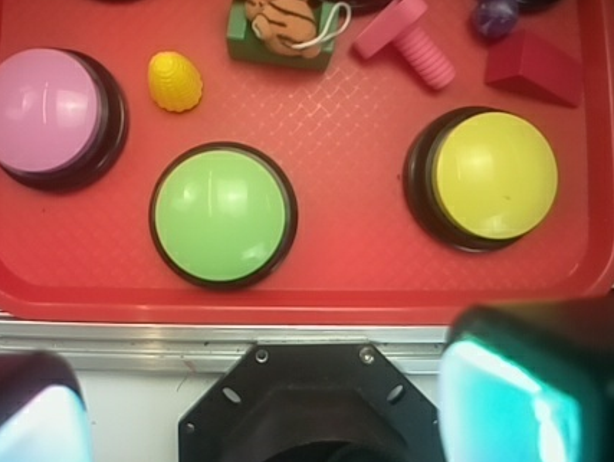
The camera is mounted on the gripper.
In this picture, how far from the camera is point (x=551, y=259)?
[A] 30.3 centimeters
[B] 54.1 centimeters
A

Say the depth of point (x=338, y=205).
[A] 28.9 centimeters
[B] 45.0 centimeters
A

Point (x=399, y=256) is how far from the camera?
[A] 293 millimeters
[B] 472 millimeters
A

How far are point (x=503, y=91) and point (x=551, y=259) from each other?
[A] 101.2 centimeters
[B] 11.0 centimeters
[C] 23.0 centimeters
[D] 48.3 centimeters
B

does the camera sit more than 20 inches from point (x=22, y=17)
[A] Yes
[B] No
B

